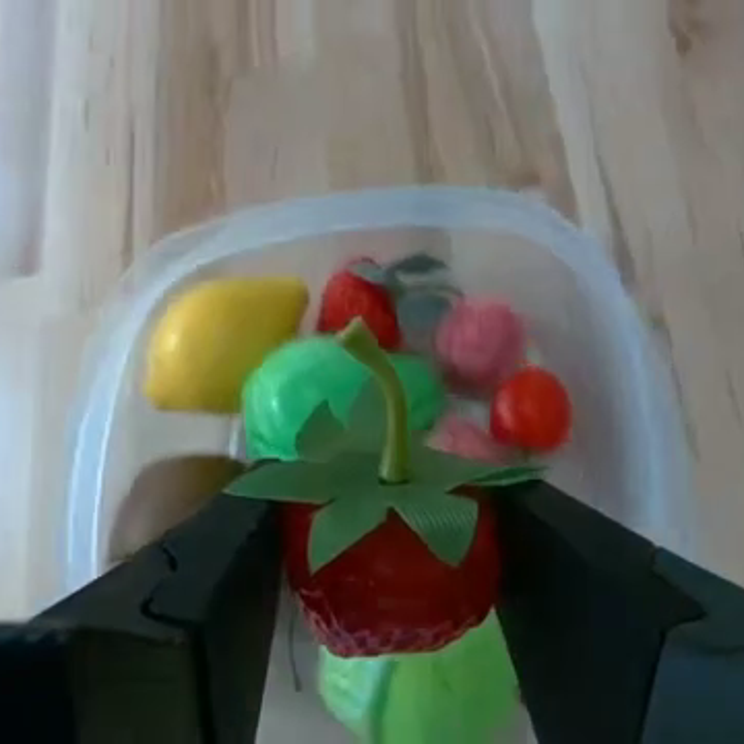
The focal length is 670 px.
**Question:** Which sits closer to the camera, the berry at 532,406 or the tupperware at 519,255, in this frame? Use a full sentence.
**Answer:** Looking at the berry at 532,406 and the tupperware at 519,255, what sits nearer the lens is the berry.

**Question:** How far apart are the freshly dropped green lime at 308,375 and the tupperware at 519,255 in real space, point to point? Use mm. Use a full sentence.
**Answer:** As the crow flies, the freshly dropped green lime at 308,375 to the tupperware at 519,255 is 96 mm.

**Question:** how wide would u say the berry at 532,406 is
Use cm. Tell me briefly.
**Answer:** The estimated width of the berry at 532,406 is 2 cm.

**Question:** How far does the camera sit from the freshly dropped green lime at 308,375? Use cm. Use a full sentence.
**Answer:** From the lens, the freshly dropped green lime at 308,375 is about 19 cm away.

